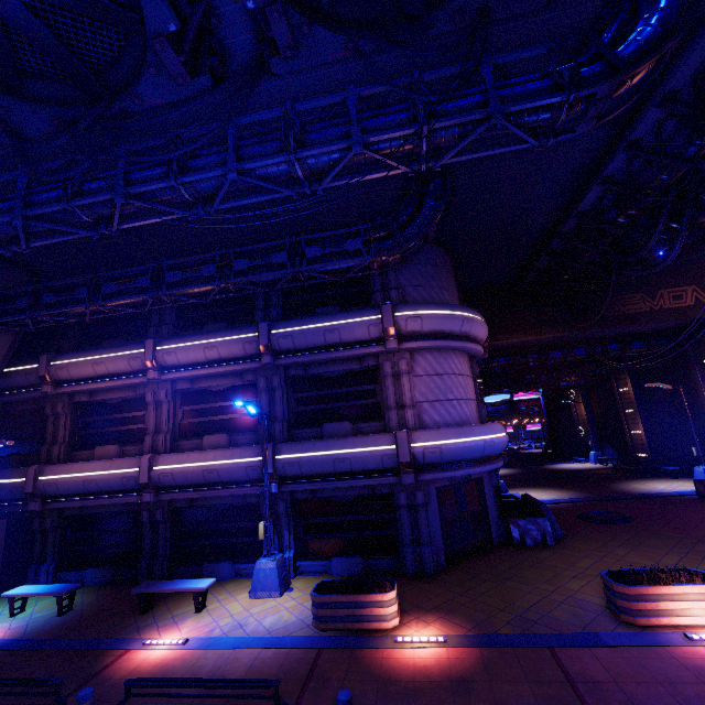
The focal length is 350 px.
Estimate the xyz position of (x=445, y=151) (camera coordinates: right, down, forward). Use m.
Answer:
(2.78, -6.00, 10.52)

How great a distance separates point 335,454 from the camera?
40.4ft

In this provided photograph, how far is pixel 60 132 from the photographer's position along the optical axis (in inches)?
344

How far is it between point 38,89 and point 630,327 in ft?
87.0

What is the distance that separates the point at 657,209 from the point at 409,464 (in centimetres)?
1223

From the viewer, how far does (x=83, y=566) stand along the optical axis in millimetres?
14352

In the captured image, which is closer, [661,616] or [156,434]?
[661,616]

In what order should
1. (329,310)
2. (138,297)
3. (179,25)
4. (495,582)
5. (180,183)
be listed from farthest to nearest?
(329,310)
(138,297)
(495,582)
(180,183)
(179,25)

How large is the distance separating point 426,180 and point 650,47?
20.2ft

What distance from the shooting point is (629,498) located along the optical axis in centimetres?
1894

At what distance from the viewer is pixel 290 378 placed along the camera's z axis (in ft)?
47.3

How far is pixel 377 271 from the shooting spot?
467 inches

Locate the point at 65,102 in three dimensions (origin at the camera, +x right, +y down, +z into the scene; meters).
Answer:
(-5.83, -5.07, 7.16)

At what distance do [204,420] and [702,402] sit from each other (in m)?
27.4

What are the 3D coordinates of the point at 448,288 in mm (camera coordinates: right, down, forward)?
(4146, -2772, 15164)

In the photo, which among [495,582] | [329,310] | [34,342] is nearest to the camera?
[495,582]

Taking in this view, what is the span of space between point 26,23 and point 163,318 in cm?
1125

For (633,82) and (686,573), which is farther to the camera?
(686,573)

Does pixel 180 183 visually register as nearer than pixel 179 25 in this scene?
No

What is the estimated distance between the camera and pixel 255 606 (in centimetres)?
1064

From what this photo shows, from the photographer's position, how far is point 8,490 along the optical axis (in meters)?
14.2

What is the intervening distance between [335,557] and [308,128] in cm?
1304

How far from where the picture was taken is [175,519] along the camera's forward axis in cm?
1399
